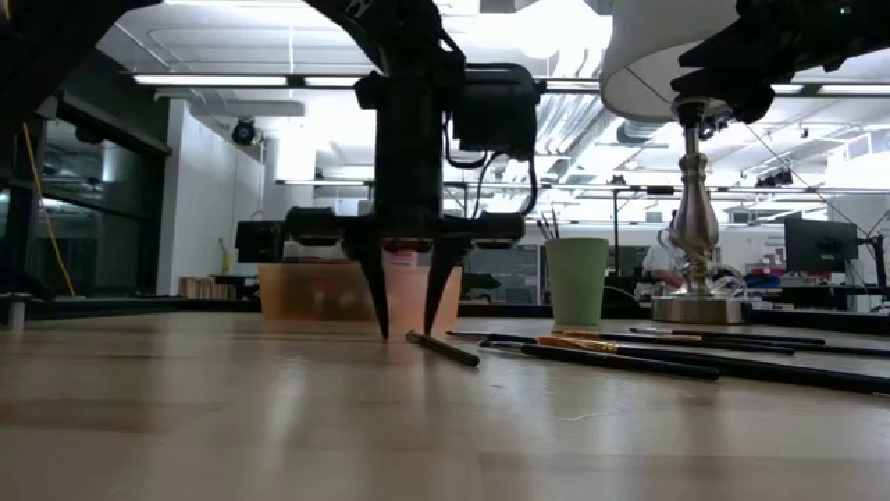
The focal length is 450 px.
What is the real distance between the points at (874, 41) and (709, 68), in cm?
12.9
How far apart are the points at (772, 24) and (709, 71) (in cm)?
8.2
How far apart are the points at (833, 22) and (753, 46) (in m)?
0.07
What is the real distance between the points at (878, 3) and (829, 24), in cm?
3.9
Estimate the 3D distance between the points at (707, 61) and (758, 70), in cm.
8.2
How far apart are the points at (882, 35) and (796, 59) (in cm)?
7.1
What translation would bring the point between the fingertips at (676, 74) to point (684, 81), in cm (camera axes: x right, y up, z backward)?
1.6, -0.2, -1.3
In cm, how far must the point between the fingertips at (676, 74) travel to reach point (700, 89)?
3.2
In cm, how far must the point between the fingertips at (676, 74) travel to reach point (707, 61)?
3.4
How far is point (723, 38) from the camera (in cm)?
43.0
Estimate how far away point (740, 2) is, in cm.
48.2
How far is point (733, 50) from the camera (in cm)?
42.1
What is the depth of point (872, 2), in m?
0.40
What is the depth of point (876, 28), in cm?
40.5
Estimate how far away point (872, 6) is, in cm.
40.2
